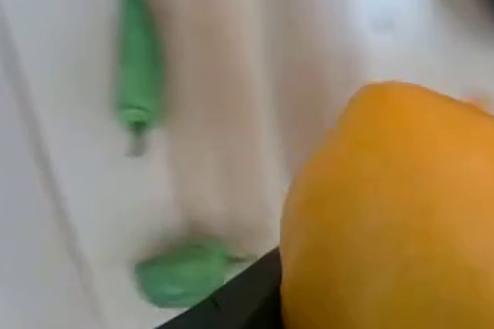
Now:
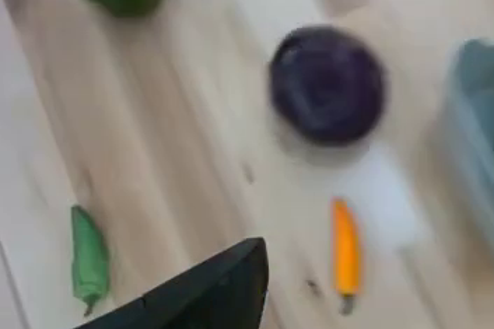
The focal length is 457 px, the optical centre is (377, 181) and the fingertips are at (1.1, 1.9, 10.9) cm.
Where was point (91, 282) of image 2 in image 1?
[140, 107]
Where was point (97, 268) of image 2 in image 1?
[148, 93]
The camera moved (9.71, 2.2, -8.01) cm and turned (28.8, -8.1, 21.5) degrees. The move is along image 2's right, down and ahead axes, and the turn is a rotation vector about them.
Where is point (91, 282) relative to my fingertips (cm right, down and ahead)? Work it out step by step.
Match in image 1: (140, 107)
Lens distortion: small
Without the rotation = (140, 107) rotated by (-28.8, 8.1, -21.5) degrees = (233, 422)
Shift in x = 233 - 91 = 142 px
Pixels from centre = 233 - 377 = -144 px
Depth = (focal length × move right - pixels from centre × move ahead) / shift = (457 × 9.71 - (-144) × (-8.01)) / 142 = (4437.47 - 1153.44) / 142 = 3284.03 / 142 = 23.1 cm
Right of the camera ≈ -14.6 cm
Down from the camera ≈ 5.2 cm
From the fingertips = (right, down, depth) - fingertips = (-14.6, 5.2, 23.1) - (1.1, 1.9, 10.9) = (-15.7, 3.3, 12.2) cm
Is that point where the fingertips would close? no
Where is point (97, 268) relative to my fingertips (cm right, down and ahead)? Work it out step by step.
Match in image 1: (148, 93)
Lens distortion: small
Without the rotation = (148, 93) rotated by (-28.8, 8.1, -21.5) degrees = (238, 404)
Shift in x = 238 - 97 = 141 px
Pixels from centre = 238 - 377 = -139 px
Depth = (focal length × move right - pixels from centre × move ahead) / shift = (457 × 9.71 - (-139) × (-8.01)) / 141 = (4437.47 - 1113.39) / 141 = 3324.08 / 141 = 23.6 cm
Right of the camera ≈ -14.7 cm
Down from the camera ≈ 4.5 cm
From the fingertips = (right, down, depth) - fingertips = (-14.7, 4.5, 23.6) - (1.1, 1.9, 10.9) = (-15.8, 2.6, 12.7) cm
Is that point where the fingertips would close? no
